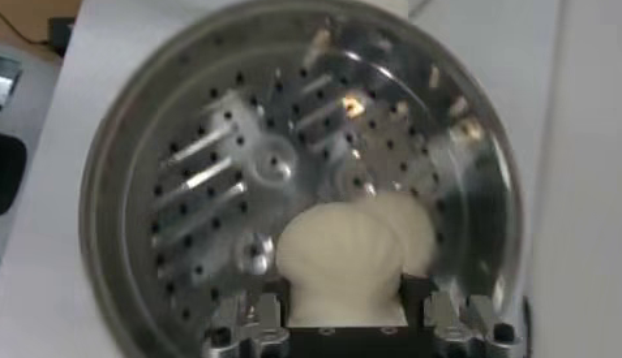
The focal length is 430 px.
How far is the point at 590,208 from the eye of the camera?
0.55 m

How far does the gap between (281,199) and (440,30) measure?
355 millimetres

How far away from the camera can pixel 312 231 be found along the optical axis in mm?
230

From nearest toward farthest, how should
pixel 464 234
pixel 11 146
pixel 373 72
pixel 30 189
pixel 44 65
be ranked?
pixel 464 234 → pixel 373 72 → pixel 30 189 → pixel 11 146 → pixel 44 65

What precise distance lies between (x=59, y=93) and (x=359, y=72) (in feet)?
1.13

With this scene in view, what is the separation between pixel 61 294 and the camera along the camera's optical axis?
45.7cm

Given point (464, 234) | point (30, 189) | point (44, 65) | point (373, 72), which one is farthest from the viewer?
point (44, 65)

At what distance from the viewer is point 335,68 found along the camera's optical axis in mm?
376

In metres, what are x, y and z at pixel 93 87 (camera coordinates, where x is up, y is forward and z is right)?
(0.103, 0.497, -0.246)

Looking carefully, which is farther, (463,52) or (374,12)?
(463,52)

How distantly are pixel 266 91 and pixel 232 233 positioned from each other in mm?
121

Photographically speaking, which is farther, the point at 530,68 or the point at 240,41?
the point at 530,68

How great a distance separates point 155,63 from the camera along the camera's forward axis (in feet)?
0.92

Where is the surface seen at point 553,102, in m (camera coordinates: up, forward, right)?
(0.104, 0.570, 0.330)

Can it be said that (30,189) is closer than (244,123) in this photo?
No

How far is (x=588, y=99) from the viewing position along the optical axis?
557mm

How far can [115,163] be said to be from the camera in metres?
0.29

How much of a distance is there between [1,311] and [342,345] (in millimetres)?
448

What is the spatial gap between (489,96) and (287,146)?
334mm

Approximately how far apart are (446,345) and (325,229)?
9.7 cm

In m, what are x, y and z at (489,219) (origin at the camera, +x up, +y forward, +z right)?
(-0.031, 0.323, 0.137)

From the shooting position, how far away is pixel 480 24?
1.873ft

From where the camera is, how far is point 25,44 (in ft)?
3.88
